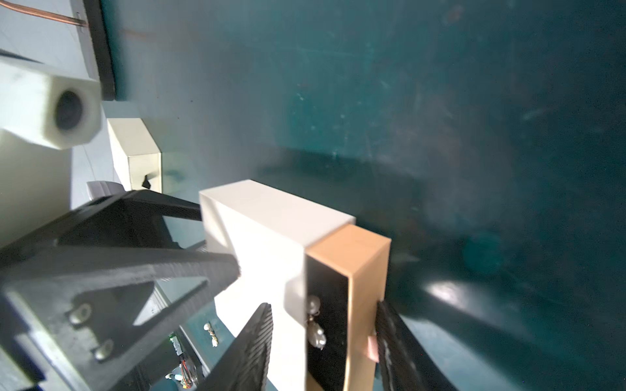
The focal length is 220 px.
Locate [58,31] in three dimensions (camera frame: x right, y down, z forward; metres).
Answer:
(-0.540, -0.316, 0.461)

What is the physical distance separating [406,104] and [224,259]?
110 millimetres

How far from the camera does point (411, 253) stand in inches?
3.75

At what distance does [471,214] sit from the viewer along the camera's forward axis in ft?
0.257

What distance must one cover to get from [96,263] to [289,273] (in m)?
0.085

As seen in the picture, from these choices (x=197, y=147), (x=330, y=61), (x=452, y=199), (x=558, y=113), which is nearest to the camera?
(x=558, y=113)

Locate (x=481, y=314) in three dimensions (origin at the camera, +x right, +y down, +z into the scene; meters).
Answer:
(0.062, 0.043, 0.082)

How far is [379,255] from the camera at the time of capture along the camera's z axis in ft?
0.287

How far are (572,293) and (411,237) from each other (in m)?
0.047

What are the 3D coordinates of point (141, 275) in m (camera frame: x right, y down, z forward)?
(-0.081, 0.036, 0.102)

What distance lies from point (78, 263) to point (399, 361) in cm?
13.1

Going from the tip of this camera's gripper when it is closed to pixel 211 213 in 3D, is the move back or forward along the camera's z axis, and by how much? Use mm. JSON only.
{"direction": "forward", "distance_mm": 32}

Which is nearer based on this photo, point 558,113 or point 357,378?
point 558,113

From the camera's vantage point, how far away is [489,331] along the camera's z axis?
0.081 meters

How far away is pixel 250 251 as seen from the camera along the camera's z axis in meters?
0.108

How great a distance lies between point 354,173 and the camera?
0.348ft

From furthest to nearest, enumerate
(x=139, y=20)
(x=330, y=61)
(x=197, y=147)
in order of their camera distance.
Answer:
(x=139, y=20)
(x=197, y=147)
(x=330, y=61)

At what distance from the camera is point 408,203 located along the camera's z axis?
9.2 cm

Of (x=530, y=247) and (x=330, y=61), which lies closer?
(x=530, y=247)

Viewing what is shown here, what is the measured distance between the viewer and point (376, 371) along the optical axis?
0.117 metres

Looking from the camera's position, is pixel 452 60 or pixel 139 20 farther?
pixel 139 20

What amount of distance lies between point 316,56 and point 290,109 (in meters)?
0.029

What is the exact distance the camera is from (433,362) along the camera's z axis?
63mm

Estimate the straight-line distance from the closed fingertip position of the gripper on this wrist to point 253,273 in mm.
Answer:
37

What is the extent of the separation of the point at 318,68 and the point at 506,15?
0.071 meters

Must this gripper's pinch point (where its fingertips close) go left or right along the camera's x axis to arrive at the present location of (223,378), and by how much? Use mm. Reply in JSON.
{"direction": "left", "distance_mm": 28}

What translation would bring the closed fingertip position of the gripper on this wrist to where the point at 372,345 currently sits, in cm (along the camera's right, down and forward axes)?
(2.4, 1.1, 0.0)
